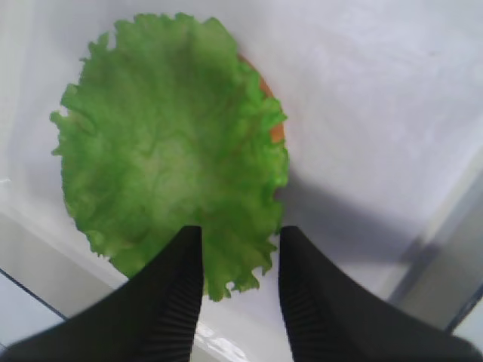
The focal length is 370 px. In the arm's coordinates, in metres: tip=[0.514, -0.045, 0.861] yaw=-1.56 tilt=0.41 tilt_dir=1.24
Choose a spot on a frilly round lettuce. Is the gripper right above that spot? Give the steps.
Frilly round lettuce: at (167, 148)
Where the gripper would land: (261, 224)
Gap right in the image ≈ -0.042 m
Gap up in the image ≈ 0.025 m
Image right, in the arm's axes = (cos(yaw), sin(yaw)) = (cos(-1.56), sin(-1.56)) = (0.011, -1.000)
Image up, in the arm's axes = (-sin(yaw), cos(yaw)) = (1.000, 0.011)
Move = gap right × image right + gap up × image up = -0.042 × (0.011, -1.000) + 0.025 × (1.000, 0.011) = (0.025, 0.042) m
New position = tip + move = (0.514, -0.045) + (0.025, 0.042) = (0.539, -0.003) m
Length of the move = √(0.025² + 0.042²) = 0.049 m
Lined up (within 0.02 m)? 0.049 ≥ 0.02, so no
